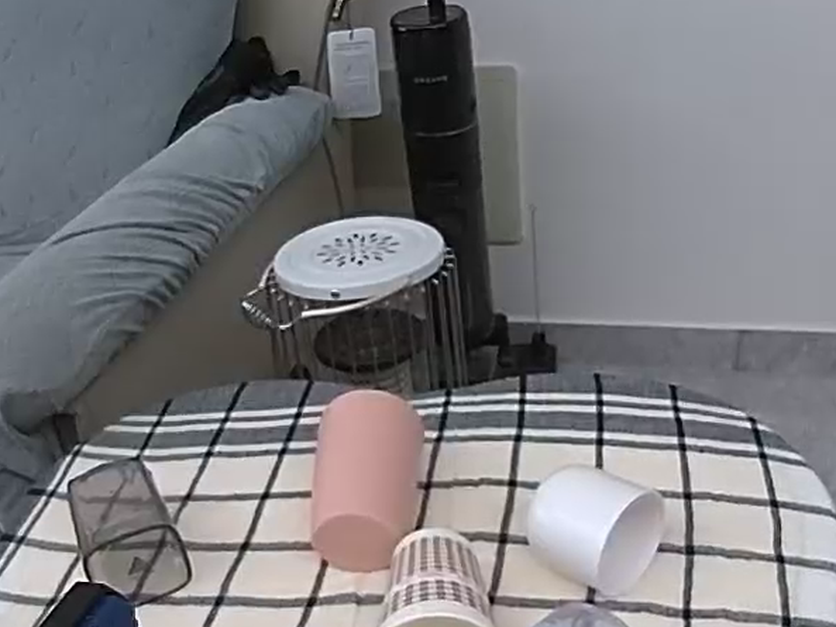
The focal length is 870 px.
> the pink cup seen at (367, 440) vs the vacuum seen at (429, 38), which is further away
vacuum
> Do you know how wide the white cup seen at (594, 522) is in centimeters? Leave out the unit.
8.1
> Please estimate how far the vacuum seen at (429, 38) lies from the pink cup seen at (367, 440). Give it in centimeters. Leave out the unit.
73.8
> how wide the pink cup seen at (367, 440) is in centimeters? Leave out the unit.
6.6
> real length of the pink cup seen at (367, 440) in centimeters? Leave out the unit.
12.0
